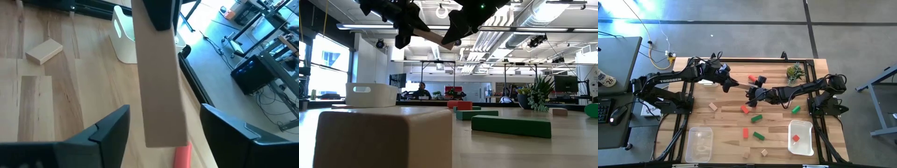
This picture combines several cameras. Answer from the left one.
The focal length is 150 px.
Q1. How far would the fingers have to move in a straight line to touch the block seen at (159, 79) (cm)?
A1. 2.2 cm.

